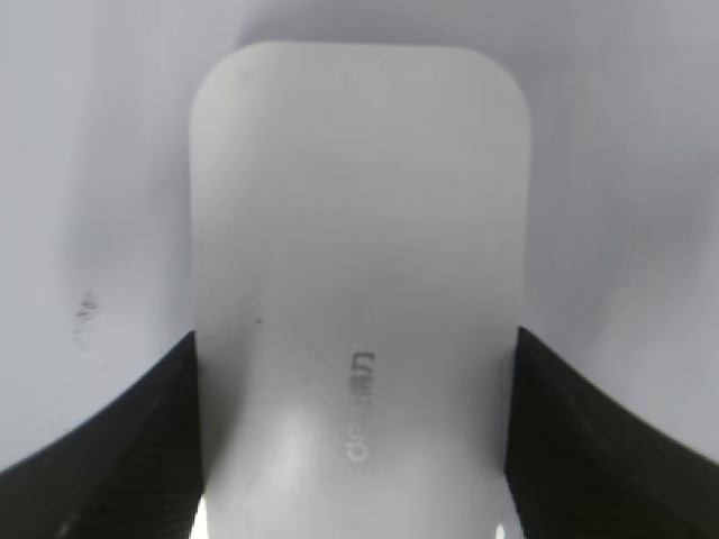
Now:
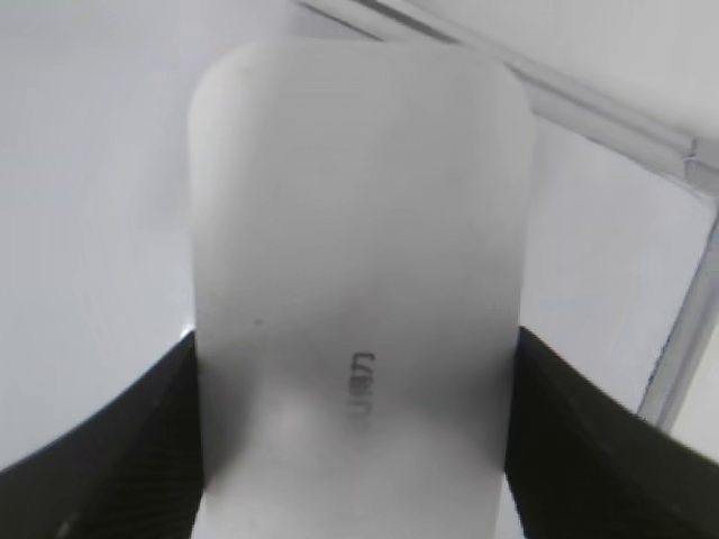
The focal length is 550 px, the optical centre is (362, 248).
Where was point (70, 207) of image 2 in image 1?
out of view
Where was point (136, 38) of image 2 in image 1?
out of view
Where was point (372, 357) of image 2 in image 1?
moved
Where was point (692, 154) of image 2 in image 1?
out of view
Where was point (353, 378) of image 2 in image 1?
moved
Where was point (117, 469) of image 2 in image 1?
on the gripper
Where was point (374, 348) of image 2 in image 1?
moved
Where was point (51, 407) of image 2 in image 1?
out of view
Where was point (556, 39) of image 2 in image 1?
out of view
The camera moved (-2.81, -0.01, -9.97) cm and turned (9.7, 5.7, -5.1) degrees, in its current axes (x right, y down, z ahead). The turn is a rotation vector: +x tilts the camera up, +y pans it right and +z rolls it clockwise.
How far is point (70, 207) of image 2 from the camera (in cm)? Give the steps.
Match in image 1: out of view, so can't triangulate
Depth ≈ 21.1 cm
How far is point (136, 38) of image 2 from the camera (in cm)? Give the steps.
Match in image 1: out of view, so can't triangulate
Depth ≈ 20.9 cm
